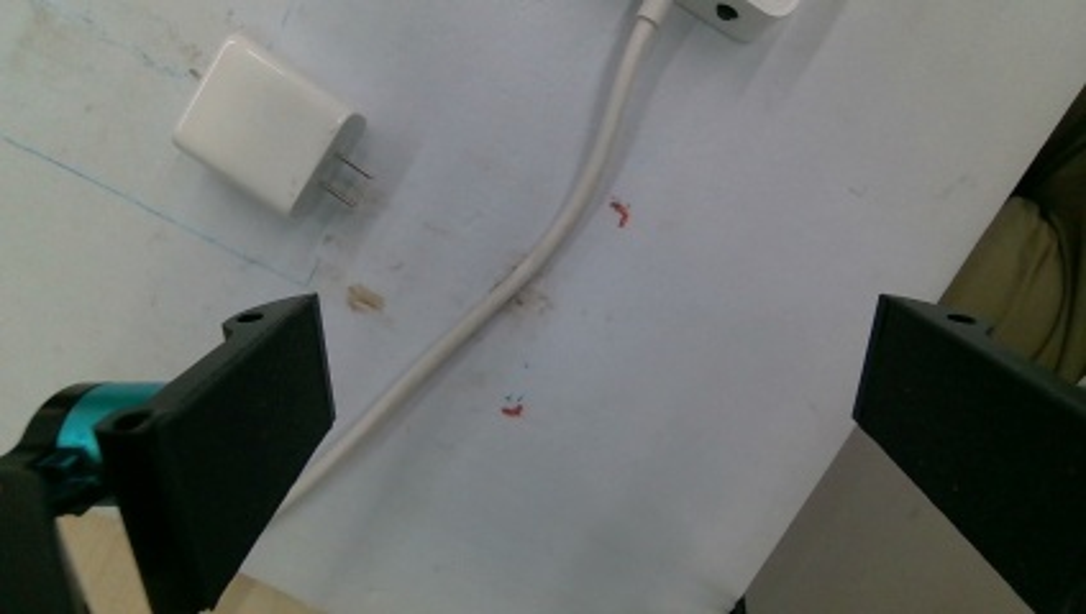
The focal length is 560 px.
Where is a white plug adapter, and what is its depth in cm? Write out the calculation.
Pixel: (265, 126)
Endpoints: (244, 191), (314, 87)
Size in pixels = sqrt((314 - 244)**2 + (191 - 87)**2) = 125 px
Physical size ~ 4.4 cm
Depth = focal length * physical size / size in pixels = 560 * 4.4 / 125 = 19.7 cm
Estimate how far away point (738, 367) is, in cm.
24.7
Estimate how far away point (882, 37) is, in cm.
22.5
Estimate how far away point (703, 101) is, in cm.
22.6
